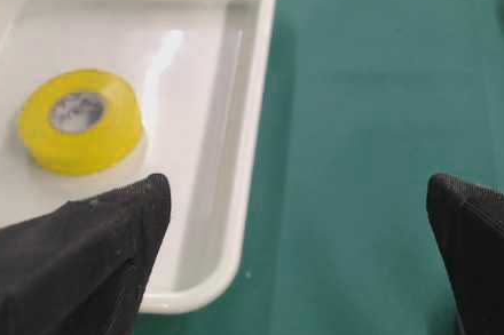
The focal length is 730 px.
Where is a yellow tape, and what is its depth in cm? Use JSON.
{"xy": [81, 120], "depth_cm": 46.9}
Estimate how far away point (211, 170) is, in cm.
46.3
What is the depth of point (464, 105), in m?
0.487
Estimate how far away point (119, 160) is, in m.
0.467
